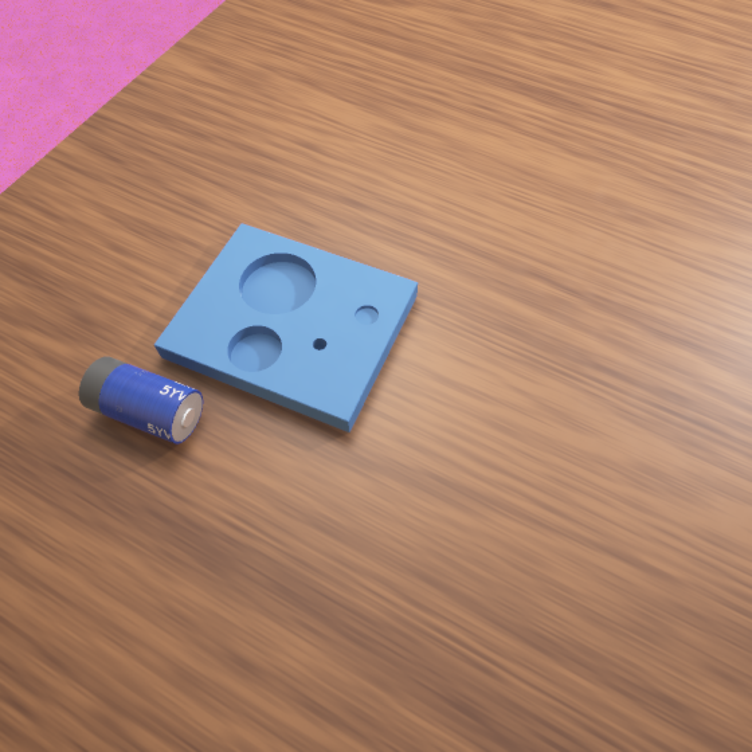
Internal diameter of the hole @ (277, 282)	0.05 m
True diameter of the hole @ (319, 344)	0.01 m
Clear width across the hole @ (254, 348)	0.03 m
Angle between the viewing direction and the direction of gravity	29 deg
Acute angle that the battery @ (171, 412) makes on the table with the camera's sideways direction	22 deg
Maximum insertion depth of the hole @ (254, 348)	0.01 m
